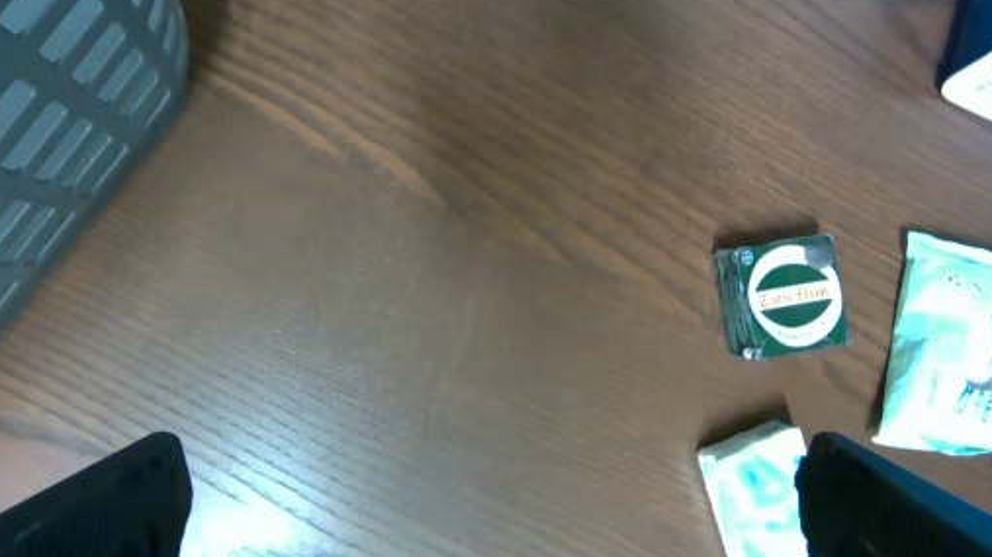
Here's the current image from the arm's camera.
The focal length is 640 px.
In the tool frame, what's the up-or-down component of the offset to the grey slatted basket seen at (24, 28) from the tool axis? Give it in metres.
up 0.050m
What forward distance along the approach axis separates the fingertips from the packet seen at (955, 389)? Give it in metres.
about 0.211m
Give the horizontal offset in the image from the fingertips to the grey slatted basket. Give it in metres.
left 0.127m
